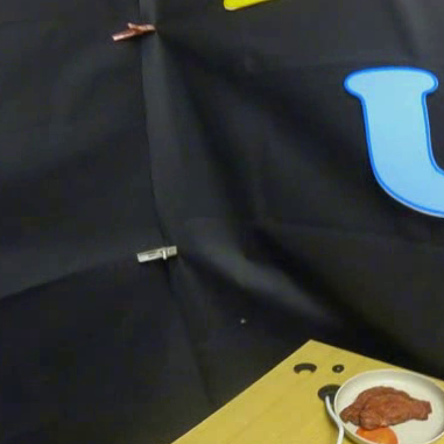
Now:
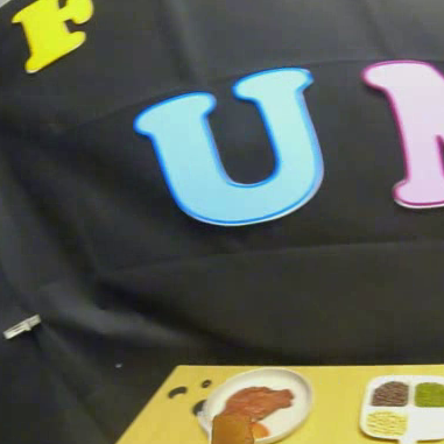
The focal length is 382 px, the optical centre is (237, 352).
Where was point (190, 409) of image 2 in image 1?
[316, 391]
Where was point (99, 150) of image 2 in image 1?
[297, 99]
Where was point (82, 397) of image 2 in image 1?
[195, 343]
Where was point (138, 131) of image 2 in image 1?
[347, 89]
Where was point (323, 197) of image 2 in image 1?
out of view
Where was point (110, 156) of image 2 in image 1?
[308, 107]
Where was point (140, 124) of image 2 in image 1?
[351, 83]
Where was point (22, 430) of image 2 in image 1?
[120, 363]
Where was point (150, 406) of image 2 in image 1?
[272, 374]
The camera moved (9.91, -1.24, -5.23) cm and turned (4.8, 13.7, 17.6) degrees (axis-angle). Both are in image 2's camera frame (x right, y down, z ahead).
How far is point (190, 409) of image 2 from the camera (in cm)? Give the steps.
Same point in image 1: (316, 391)
Lens distortion: too large to triangulate
Depth by eye ≈ 73.3 cm
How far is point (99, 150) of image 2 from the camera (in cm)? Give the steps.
Same point in image 1: (297, 99)
Lens distortion: too large to triangulate
Depth by eye ≈ 64.0 cm
